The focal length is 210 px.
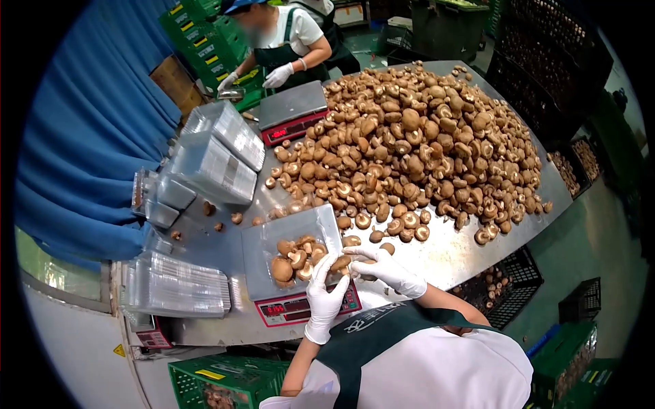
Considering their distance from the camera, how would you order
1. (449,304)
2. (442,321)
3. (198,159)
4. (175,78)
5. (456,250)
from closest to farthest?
(442,321)
(449,304)
(198,159)
(456,250)
(175,78)

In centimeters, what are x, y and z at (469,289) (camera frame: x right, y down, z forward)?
(74.3, 44.2, 92.4)

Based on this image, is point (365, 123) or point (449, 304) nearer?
point (449, 304)

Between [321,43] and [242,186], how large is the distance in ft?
2.518

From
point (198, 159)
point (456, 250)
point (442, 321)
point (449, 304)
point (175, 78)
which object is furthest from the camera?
point (175, 78)

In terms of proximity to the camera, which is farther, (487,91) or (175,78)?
(175,78)

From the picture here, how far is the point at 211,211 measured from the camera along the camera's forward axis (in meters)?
0.785

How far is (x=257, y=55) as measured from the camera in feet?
2.611

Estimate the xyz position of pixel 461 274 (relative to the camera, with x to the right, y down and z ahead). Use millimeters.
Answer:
(390, 198, 537)

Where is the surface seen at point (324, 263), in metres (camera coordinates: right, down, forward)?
(-0.019, 0.100, 0.382)

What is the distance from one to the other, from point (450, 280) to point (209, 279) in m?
0.746

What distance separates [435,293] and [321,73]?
1105 millimetres

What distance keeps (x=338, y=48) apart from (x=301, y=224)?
151.2 centimetres

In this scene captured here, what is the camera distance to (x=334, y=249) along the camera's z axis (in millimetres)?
533

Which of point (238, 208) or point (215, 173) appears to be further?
point (238, 208)

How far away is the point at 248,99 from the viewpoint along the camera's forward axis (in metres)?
1.422

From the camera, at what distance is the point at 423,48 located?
2046 mm

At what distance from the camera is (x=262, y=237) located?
0.536m

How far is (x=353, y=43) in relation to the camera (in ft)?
7.993

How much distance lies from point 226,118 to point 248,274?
467 millimetres

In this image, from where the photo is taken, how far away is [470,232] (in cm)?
58.0

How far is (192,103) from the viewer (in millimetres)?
1303

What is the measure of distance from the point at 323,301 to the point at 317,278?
1.74 inches
